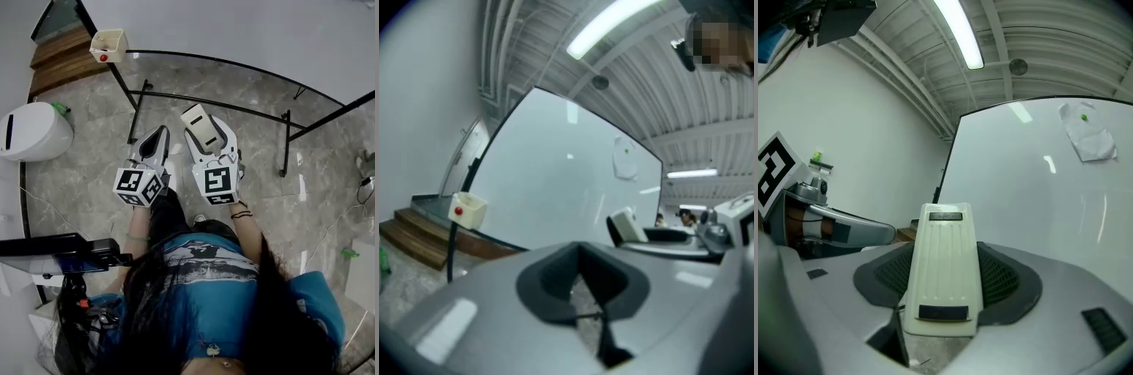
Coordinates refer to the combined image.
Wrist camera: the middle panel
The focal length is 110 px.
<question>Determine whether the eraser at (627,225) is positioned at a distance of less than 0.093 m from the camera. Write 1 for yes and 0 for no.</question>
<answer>0</answer>
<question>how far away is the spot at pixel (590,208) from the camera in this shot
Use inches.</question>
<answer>23.1</answer>
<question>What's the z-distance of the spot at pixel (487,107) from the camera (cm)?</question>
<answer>205.0</answer>
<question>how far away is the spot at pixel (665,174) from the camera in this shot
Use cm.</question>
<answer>247.2</answer>
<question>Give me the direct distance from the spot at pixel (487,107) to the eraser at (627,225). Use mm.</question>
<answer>3422</answer>
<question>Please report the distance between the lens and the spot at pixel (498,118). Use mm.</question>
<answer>2453</answer>
